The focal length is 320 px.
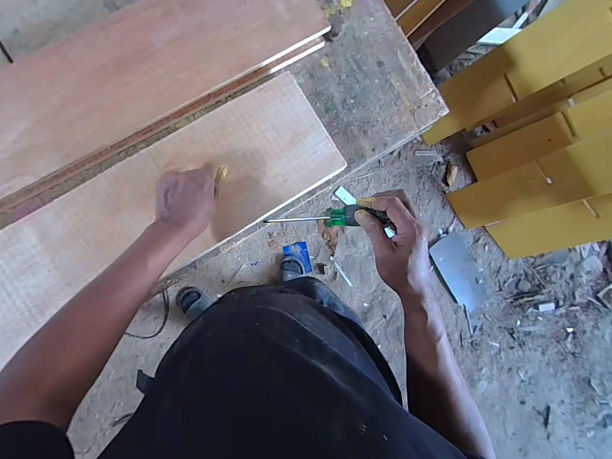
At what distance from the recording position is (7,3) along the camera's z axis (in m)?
0.578

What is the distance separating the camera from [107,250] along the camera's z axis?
53.2 centimetres

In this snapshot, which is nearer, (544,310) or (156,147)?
(156,147)

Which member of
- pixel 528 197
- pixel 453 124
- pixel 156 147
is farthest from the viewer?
pixel 453 124

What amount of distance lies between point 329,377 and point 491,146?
152.4cm

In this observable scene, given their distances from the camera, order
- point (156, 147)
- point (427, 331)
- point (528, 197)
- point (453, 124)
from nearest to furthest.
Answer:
1. point (427, 331)
2. point (156, 147)
3. point (528, 197)
4. point (453, 124)

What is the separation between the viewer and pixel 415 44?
118.2 centimetres

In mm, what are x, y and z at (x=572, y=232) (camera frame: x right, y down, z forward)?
(1060, 12, 1266)

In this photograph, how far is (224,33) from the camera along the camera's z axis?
0.577m

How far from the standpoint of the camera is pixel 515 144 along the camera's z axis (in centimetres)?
134.2

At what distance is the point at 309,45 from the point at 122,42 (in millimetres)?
331

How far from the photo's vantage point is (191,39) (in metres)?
0.570

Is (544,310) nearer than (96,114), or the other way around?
(96,114)

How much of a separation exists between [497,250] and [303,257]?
2.978 feet

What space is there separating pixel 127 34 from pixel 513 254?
5.389 feet

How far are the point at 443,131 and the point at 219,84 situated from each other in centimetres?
113.9

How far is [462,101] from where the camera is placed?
1.316 metres

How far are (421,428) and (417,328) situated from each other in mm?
145

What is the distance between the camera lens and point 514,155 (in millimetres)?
1358

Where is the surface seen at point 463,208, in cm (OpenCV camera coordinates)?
(80.0, -10.4, 161.1)

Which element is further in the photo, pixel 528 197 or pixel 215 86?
pixel 528 197

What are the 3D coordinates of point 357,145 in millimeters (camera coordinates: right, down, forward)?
(99, -161, 611)

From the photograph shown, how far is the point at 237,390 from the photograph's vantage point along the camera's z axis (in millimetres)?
304
